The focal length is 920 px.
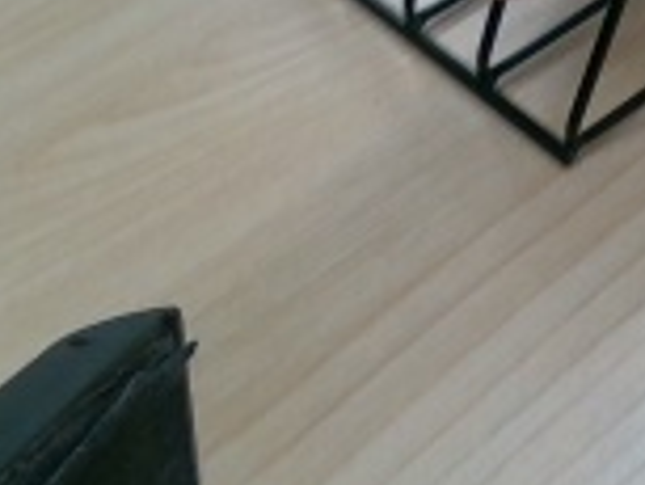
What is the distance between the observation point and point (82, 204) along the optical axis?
0.241 meters

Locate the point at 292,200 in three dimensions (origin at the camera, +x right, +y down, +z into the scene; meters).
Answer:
(-0.006, -0.010, 0.226)

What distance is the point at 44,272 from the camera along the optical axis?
230mm

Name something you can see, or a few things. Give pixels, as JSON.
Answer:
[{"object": "rack", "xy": [583, 23]}]

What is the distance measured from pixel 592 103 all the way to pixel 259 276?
92 millimetres

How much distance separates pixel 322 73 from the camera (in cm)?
25.0

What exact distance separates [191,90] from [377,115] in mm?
54

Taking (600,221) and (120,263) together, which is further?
(120,263)

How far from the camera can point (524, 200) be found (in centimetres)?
20.9

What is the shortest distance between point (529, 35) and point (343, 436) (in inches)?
4.75

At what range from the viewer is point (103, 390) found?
82mm

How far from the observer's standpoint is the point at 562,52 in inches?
9.24

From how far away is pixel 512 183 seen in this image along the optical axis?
8.41 inches

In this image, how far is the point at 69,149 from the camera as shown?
254 millimetres

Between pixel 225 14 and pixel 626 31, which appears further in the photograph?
pixel 225 14

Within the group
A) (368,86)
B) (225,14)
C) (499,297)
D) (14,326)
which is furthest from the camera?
(225,14)

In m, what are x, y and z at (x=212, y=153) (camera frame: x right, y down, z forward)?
(-0.027, -0.022, 0.241)
